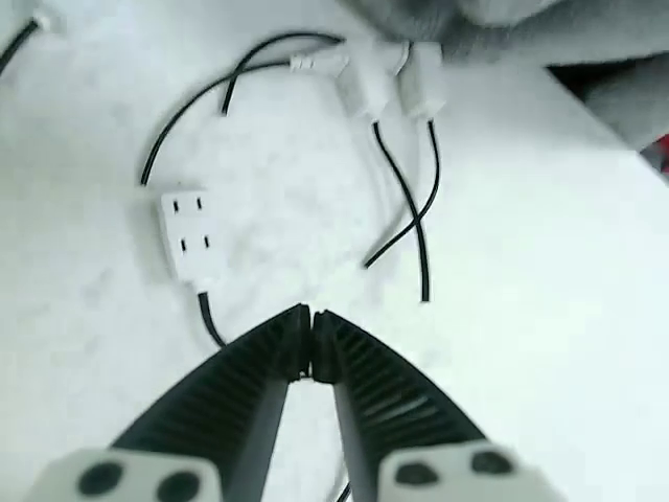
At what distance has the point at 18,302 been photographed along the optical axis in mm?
234

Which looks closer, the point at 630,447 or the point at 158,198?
the point at 158,198

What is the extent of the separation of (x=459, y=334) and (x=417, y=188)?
0.104 meters

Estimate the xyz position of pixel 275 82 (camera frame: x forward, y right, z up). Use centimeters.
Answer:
(31.0, -3.5, 10.6)

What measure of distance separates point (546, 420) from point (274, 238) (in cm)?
23.0

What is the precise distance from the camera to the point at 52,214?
0.248 m

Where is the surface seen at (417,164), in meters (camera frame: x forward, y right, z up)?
(0.337, 0.063, 0.057)

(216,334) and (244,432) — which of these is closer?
(244,432)

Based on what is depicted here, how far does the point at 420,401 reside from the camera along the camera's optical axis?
3.50 inches

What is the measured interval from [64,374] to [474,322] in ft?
0.817

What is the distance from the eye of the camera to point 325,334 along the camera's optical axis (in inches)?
4.55

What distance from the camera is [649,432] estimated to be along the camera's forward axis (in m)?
0.371

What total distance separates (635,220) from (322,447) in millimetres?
333

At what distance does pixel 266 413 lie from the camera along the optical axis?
0.299 feet

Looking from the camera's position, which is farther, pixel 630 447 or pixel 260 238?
pixel 630 447

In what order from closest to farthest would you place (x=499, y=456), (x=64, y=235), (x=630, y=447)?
(x=499, y=456) → (x=64, y=235) → (x=630, y=447)

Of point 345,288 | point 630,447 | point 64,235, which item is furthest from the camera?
point 630,447

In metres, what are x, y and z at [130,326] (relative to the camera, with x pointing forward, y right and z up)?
(0.250, -0.105, -0.043)

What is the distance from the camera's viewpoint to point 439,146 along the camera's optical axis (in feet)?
1.145

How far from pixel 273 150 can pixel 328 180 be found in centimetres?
4.0

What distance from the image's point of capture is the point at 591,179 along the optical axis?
0.404 m

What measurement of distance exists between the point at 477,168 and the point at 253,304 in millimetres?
198

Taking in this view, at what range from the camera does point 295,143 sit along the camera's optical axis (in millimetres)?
306
